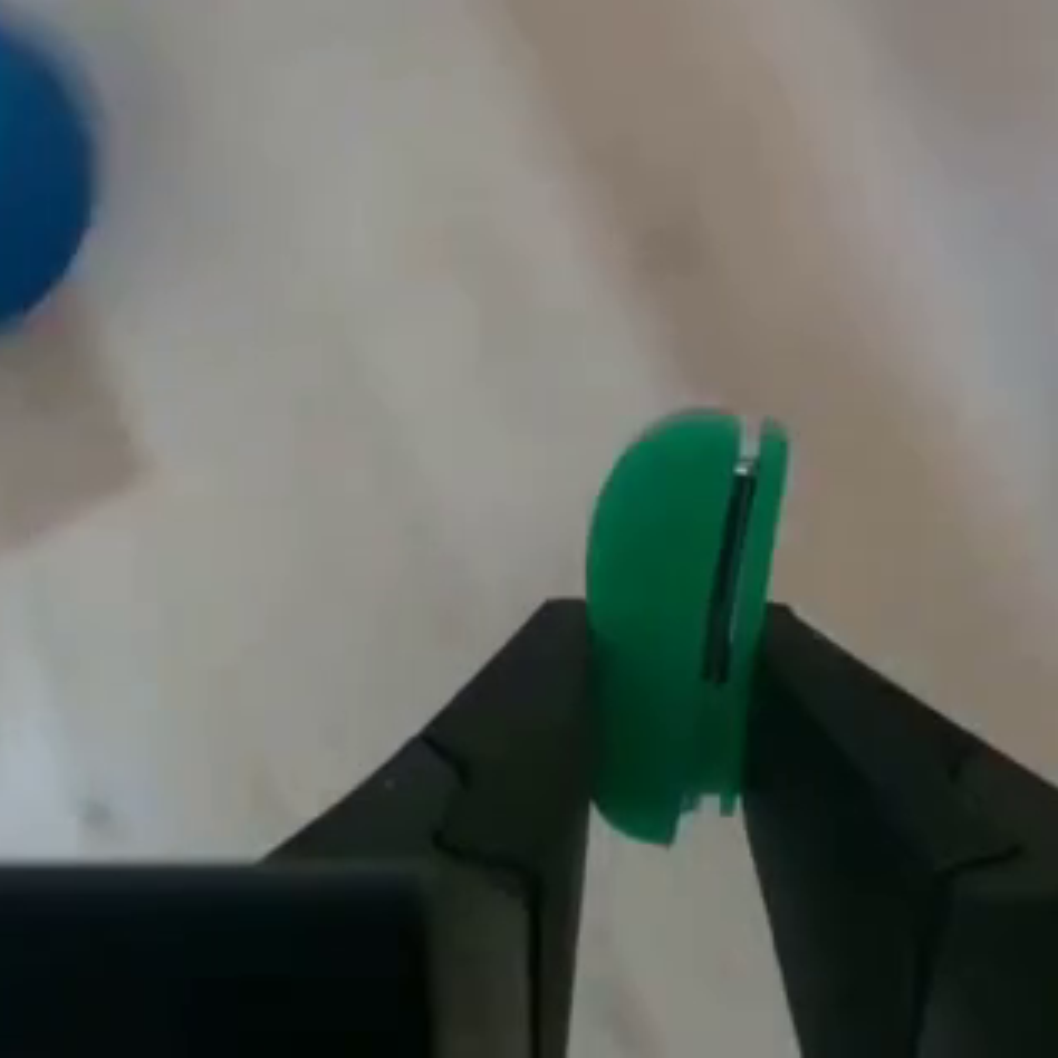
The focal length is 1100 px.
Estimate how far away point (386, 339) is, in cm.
17.8
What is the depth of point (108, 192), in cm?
19.2
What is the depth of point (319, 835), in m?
0.063
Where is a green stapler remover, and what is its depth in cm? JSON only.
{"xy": [681, 621], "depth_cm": 9.8}
